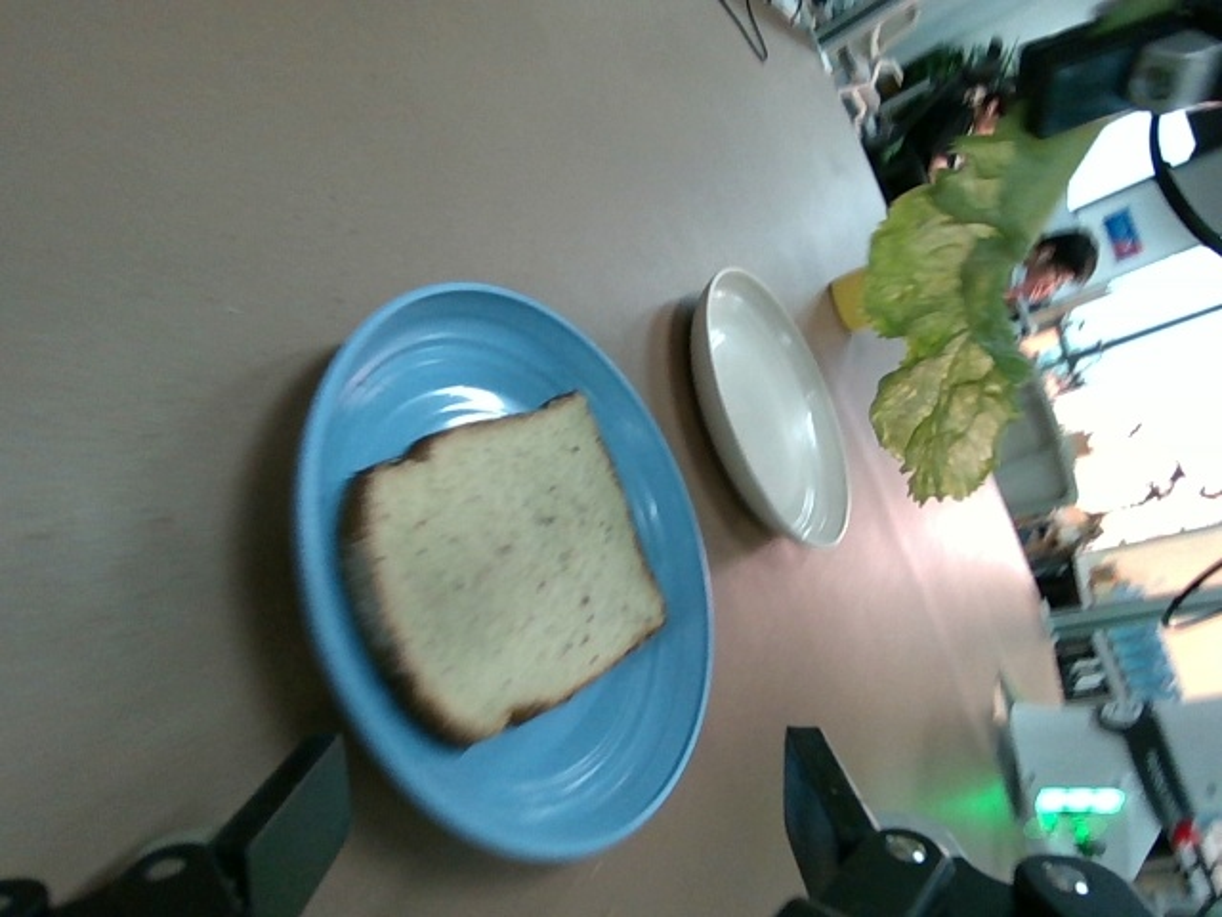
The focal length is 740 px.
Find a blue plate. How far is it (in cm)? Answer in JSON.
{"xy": [631, 767], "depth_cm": 26.7}
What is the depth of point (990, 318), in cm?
35.0
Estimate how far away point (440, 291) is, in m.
0.245
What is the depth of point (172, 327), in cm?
20.0
